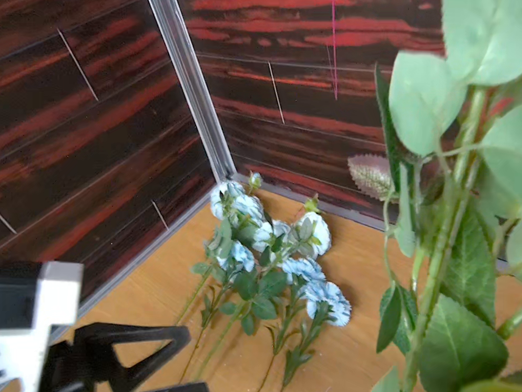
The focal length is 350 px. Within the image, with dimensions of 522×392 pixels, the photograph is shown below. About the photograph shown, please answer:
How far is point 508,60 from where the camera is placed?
0.111 metres

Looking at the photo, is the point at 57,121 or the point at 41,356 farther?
the point at 57,121

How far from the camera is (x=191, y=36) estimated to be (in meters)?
0.731

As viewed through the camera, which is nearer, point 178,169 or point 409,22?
point 409,22

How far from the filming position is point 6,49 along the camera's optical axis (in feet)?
1.879

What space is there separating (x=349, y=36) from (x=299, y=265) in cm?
31.8

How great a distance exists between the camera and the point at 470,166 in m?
0.128

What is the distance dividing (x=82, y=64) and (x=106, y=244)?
12.95 inches

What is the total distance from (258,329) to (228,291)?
98 mm

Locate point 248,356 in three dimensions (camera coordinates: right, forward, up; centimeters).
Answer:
(-1.7, 51.1, -22.3)

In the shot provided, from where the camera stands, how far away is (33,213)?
0.650 meters

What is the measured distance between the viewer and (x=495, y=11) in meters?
0.110

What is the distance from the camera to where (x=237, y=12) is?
61.1cm

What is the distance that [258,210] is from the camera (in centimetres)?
66.7

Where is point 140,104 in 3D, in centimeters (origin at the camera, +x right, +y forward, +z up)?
(-24.2, 75.2, 17.2)

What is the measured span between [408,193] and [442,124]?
0.029 meters

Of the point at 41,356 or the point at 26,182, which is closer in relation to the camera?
the point at 41,356
